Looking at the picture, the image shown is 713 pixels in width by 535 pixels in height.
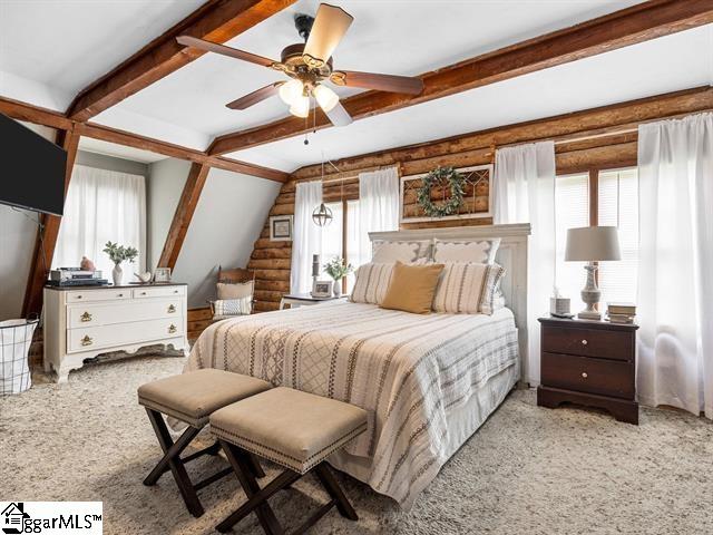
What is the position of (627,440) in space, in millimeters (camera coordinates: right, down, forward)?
(1700, 1085, 2457)

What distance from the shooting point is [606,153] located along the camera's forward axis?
3391 millimetres

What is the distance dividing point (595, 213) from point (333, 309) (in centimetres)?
245

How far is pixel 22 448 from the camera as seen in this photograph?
2279 mm

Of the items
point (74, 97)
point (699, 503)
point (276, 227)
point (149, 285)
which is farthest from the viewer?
point (276, 227)

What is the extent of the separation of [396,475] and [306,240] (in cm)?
395

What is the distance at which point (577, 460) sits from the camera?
7.23 ft

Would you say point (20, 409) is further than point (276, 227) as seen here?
No

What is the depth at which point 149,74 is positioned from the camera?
8.34 ft

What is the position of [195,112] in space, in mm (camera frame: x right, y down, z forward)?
(-1474, -1423, 3590)

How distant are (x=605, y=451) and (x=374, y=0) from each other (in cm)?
284

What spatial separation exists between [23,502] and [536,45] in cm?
359

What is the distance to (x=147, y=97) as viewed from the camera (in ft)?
10.8

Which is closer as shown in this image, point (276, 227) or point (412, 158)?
point (412, 158)

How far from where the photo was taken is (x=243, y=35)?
2.33 meters

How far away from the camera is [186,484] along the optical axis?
70.0 inches

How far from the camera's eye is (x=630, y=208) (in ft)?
10.9

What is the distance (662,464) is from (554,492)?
0.78m

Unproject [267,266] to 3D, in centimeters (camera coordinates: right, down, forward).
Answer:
(-134, -1, 593)

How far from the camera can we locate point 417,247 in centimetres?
380

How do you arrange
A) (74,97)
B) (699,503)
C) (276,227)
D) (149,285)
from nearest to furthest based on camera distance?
(699,503) < (74,97) < (149,285) < (276,227)

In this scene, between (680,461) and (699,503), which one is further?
(680,461)

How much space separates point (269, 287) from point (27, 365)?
3.02m
